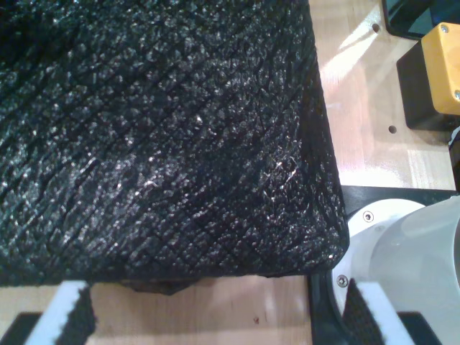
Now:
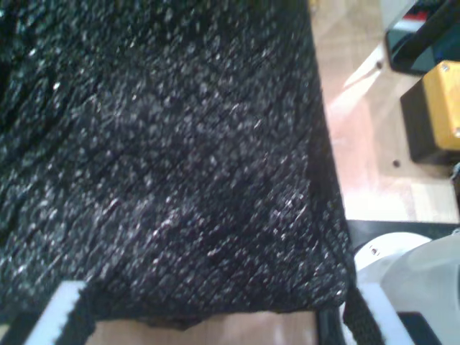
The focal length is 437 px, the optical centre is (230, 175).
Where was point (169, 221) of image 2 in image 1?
[153, 182]
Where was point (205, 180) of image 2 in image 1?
[190, 139]
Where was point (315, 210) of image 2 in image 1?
[306, 173]
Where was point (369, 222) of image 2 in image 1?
[363, 188]
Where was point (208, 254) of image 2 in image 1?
[194, 216]
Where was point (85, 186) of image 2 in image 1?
[61, 144]
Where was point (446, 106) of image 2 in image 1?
[445, 67]
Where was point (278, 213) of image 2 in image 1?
[268, 174]
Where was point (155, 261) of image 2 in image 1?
[138, 222]
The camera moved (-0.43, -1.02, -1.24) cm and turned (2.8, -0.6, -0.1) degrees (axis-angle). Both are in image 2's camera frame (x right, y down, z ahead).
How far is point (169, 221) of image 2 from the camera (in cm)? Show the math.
Same point in image 1: (153, 182)
Lens distortion: small
With the camera's turn undone = (153, 182) rotated by (-2.8, 0.6, 0.1) degrees = (158, 203)
Parallax in y = 203 - 221 = -18 px
Pixels from centre = 203 - 175 = 28 px
Depth = (focal length · move down - pixels from centre · move ahead) / parallax = (437 · (-1.02) - 28 · (-1.24)) / (-18) = (-445.74 - (-34.72)) / (-18) = -411.02 / (-18) = 22.8 cm
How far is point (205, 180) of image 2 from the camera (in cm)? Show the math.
Same point in image 1: (190, 139)
Lens distortion: small
With the camera's turn undone = (190, 139) rotated by (-2.8, 0.6, 0.1) degrees = (195, 160)
Parallax in y = 160 - 180 = -20 px
Pixels from centre = 160 - 175 = -15 px
Depth = (focal length · move down - pixels from centre · move ahead) / parallax = (437 · (-1.02) - (-15) · (-1.24)) / (-20) = (-445.74 - 18.6) / (-20) = -464.34 / (-20) = 23.2 cm
